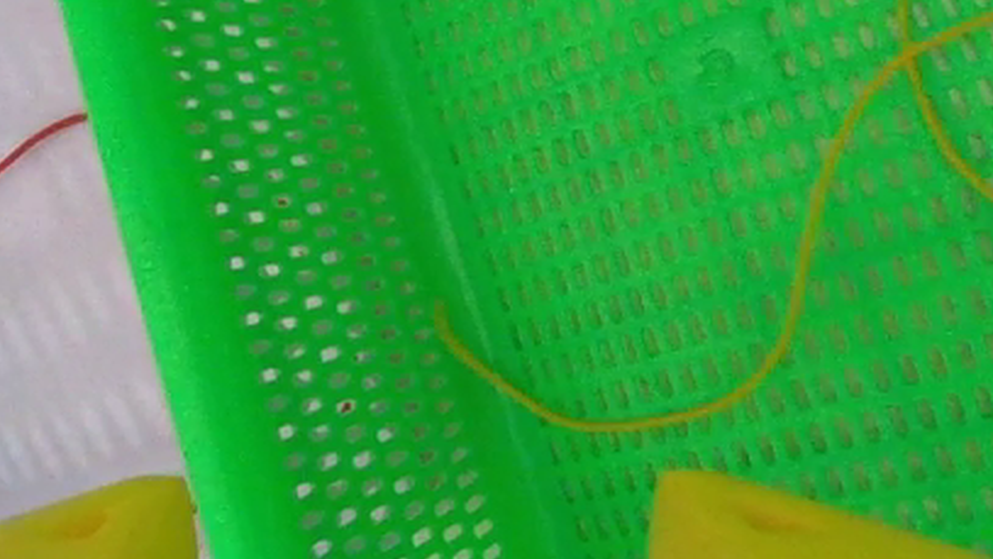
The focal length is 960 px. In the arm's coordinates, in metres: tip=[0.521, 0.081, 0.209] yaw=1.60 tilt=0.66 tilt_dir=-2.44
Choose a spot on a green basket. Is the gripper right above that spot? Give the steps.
Green basket: pixel (193, 184)
Spot straight below the gripper: (717, 316)
Gap right in the image ≈ -0.113 m
Gap up in the image ≈ 0.036 m
Image right, in the arm's axes = (cos(yaw), sin(yaw)) = (cos(1.60), sin(1.60)) = (-0.029, 1.000)
Image up, in the arm's axes = (-sin(yaw), cos(yaw)) = (-1.000, -0.029)
Move = gap right * image right + gap up * image up = -0.113 * (-0.029, 1.000) + 0.036 * (-1.000, -0.029) = (-0.033, -0.114) m
Target = tip + move = (0.521, 0.081) + (-0.033, -0.114) = (0.488, -0.033) m
Distance to move = sqrt((-0.033)^2 + (-0.114)^2) = 0.119 m
Lined up (within 0.02 m)? 0.119 >= 0.02, so no
